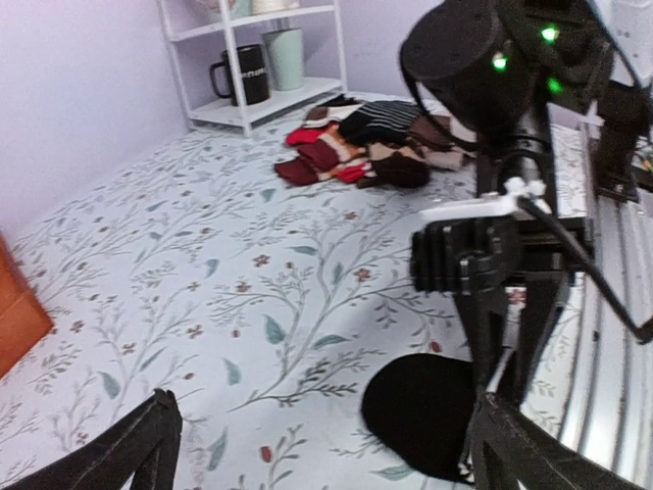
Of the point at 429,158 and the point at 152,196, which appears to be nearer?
the point at 429,158

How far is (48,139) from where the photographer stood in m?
0.462

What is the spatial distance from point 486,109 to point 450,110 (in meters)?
0.022

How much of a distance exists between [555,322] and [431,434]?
0.333ft

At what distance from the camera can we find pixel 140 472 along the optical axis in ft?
0.246

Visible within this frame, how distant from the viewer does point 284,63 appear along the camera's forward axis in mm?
654

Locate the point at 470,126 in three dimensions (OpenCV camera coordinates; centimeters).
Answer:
(8.4, -6.5, 18.0)

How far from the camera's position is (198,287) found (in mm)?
301

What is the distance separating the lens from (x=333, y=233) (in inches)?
13.39

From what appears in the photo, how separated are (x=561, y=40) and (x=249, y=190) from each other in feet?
1.215

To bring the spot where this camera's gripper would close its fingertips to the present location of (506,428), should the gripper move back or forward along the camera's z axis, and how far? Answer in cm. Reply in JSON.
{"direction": "back", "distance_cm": 2.2}

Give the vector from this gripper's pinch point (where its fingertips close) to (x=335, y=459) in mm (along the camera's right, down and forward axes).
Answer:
(7, 74, 79)

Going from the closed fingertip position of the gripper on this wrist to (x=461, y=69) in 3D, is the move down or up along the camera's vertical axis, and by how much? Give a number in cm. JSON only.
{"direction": "up", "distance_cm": 13.0}

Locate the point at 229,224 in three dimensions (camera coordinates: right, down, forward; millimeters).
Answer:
(-104, -18, 376)

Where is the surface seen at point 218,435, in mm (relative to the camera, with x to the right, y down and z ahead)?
(-66, 123, 190)

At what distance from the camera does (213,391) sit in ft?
0.711

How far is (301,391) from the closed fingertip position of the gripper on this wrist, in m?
0.129

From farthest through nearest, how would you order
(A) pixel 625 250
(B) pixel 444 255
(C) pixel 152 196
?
(C) pixel 152 196 > (A) pixel 625 250 > (B) pixel 444 255

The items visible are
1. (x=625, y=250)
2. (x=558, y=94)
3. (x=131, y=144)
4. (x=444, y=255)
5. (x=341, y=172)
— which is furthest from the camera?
(x=131, y=144)

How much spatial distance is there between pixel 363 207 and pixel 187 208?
219 mm

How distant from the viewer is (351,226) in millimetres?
346

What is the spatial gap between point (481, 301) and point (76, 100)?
0.674 meters

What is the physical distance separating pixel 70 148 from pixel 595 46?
72.6 centimetres

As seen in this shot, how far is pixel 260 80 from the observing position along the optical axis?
616 millimetres

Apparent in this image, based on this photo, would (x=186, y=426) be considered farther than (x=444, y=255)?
Yes

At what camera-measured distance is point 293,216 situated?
370mm

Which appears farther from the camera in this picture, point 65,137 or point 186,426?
point 65,137
